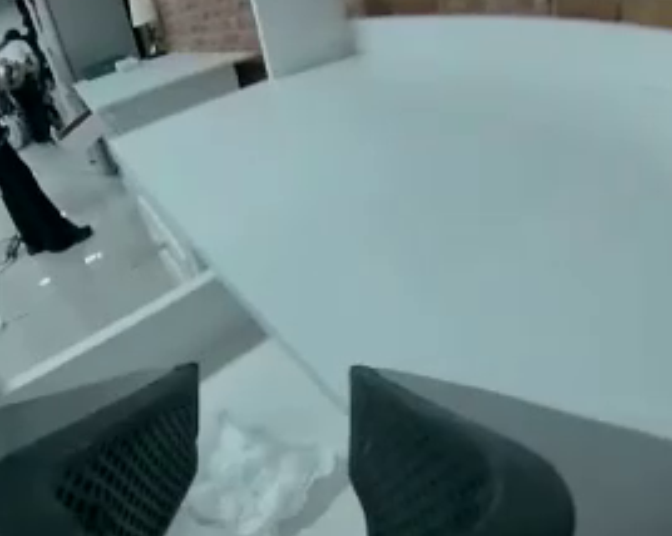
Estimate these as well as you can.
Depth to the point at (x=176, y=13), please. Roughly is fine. Approximately 60 inches.
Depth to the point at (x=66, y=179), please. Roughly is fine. Approximately 99 inches.
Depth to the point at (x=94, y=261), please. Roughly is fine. Approximately 64 inches.
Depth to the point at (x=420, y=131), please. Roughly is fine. Approximately 15 inches.
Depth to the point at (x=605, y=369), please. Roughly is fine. Approximately 7 inches.
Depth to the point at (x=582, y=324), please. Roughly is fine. Approximately 7 inches.
